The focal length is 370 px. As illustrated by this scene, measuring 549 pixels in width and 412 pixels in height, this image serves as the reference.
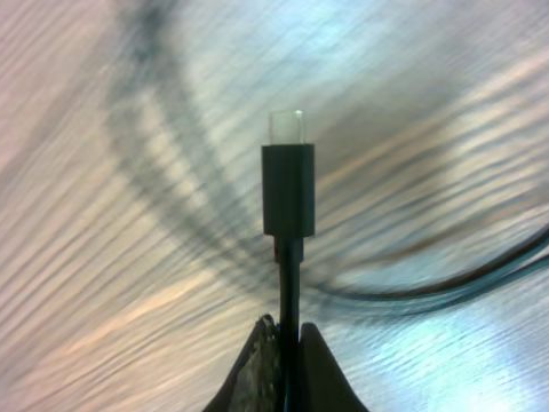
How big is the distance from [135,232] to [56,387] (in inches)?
4.75

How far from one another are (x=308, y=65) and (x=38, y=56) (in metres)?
0.13

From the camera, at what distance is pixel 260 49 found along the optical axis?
0.16m

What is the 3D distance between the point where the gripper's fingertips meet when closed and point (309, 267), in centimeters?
8.9

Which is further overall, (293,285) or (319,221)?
(319,221)

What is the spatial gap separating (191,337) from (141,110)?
12.1 centimetres

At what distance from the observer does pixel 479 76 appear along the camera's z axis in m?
0.15

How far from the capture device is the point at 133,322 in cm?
21.0

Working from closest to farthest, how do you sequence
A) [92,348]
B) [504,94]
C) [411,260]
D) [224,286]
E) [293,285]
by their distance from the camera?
[293,285] → [504,94] → [411,260] → [224,286] → [92,348]

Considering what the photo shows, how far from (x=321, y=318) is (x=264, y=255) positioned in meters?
0.04

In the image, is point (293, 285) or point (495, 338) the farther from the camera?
point (495, 338)

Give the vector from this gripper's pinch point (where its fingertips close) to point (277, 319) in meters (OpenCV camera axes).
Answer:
(-0.004, 0.025, 0.098)

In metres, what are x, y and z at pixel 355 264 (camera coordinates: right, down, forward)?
(0.039, 0.029, 0.178)

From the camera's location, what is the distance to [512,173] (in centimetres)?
15.5

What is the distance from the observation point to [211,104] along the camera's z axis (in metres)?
0.17

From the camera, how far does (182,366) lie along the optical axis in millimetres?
212

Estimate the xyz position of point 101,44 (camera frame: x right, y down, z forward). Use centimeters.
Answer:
(-7.8, -7.3, 17.1)

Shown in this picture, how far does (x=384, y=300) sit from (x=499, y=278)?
0.178 ft

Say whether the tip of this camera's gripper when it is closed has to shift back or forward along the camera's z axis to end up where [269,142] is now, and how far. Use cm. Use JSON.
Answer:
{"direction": "forward", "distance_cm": 7.1}

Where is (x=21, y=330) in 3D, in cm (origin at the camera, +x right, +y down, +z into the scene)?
(-14.8, 7.3, 22.5)

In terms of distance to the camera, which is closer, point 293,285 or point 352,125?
point 293,285

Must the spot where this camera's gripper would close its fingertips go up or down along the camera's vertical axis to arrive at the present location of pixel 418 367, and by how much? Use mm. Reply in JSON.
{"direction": "down", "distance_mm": 50}

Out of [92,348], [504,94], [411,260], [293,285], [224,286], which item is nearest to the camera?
[293,285]

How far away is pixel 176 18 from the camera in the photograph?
0.532ft

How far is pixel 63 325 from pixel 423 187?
21.0 cm

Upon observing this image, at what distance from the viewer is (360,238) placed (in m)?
0.17

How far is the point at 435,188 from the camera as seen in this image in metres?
0.16
